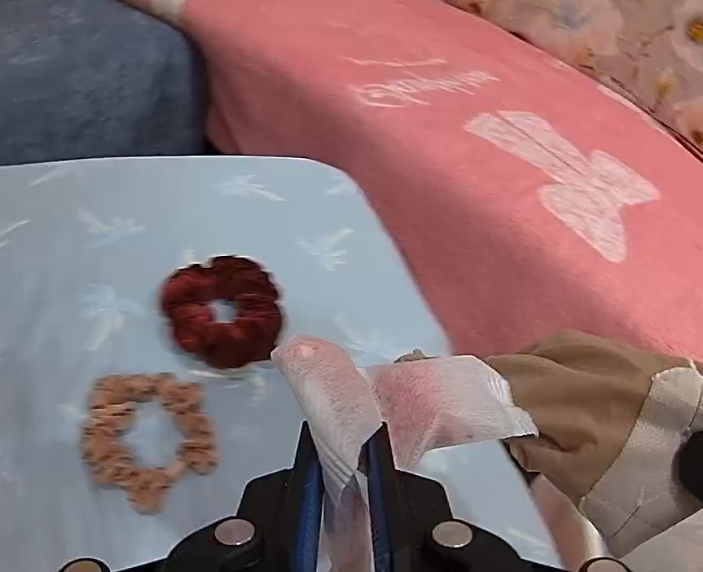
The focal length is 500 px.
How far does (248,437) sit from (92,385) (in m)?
0.09

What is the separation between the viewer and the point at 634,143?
0.68 meters

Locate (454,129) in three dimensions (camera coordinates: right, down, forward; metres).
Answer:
(0.105, -0.159, 0.486)

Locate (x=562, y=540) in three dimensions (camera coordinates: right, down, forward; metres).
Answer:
(0.137, 0.162, 0.272)

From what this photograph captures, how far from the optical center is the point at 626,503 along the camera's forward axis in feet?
0.41

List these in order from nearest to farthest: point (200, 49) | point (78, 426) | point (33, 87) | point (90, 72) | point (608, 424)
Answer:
point (608, 424), point (78, 426), point (33, 87), point (90, 72), point (200, 49)

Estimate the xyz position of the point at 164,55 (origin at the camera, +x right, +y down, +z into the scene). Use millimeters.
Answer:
(-257, -322, 610)

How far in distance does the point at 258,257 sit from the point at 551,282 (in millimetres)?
254

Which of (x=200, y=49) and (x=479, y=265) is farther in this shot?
(x=200, y=49)

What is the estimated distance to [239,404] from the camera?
271 mm

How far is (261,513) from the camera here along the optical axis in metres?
0.08

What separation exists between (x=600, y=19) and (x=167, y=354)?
100.1 cm

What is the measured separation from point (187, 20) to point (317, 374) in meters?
0.67

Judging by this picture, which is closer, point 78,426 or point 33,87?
point 78,426

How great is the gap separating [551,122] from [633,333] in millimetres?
347

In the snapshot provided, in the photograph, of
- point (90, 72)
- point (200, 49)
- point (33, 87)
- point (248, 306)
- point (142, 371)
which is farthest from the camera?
point (200, 49)

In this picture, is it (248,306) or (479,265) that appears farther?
(479,265)

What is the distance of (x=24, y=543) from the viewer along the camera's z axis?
0.18 m

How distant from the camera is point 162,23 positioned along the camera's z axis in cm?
63.2

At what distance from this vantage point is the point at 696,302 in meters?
0.43

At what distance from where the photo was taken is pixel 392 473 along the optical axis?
0.299ft

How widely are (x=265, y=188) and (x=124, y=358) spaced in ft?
0.65

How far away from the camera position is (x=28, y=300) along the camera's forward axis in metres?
0.27
